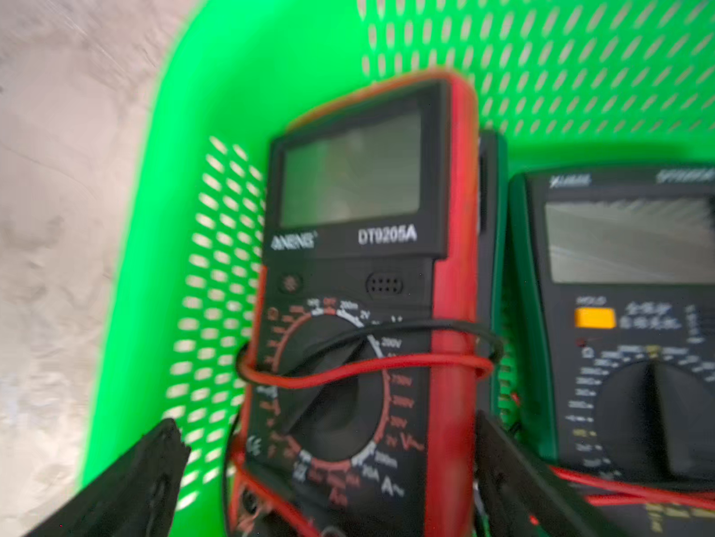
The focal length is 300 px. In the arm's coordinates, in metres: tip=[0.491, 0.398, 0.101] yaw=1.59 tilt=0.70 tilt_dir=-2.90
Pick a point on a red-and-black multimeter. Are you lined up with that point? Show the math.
Red-and-black multimeter: pixel (347, 278)
Going straight down, the gripper lands at: (329, 434)
Error right in the picture ≈ 0.006 m
Error up in the picture ≈ 0.048 m
Picture right, in the arm's axes = (cos(yaw), sin(yaw)) = (cos(1.59), sin(1.59)) = (-0.019, 1.000)
Picture up, in the arm's axes = (-sin(yaw), cos(yaw)) = (-1.000, -0.019)
Move = error right × picture right + error up × picture up = 0.006 × (-0.019, 1.000) + 0.048 × (-1.000, -0.019) = (-0.048, 0.005) m
New position = tip + move = (0.491, 0.398) + (-0.048, 0.005) = (0.443, 0.403) m
Distance to move = √((-0.048)² + 0.005²) = 0.048 m
Lined up (within 0.02 m)? 0.048 ≥ 0.02, so no
